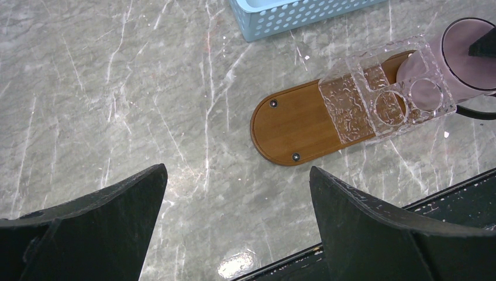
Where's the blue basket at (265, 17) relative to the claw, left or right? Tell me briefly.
From the hand's current position, the blue basket at (265, 17) is to the right.
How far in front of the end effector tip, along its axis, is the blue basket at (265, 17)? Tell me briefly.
The approach depth from the fingertips to the blue basket at (265, 17) is about 24 cm.
